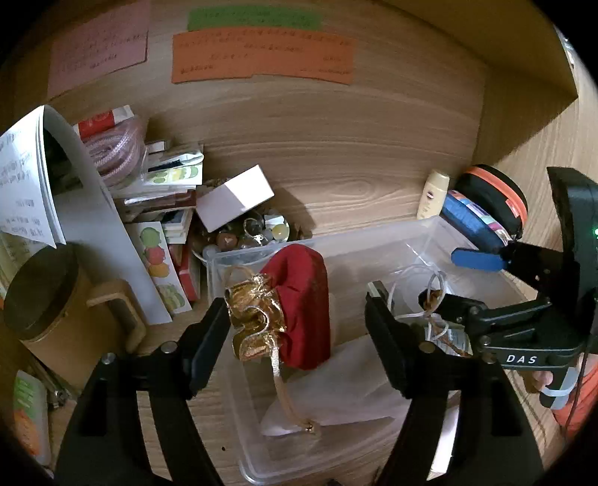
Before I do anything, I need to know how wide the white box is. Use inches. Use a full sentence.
To grasp the white box, the gripper must open about 1.3 in.
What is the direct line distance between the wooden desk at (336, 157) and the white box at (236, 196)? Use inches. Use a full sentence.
The distance from the wooden desk to the white box is 6.1 in.
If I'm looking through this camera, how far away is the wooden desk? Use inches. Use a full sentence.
The camera is separated from the wooden desk by 11.2 in.
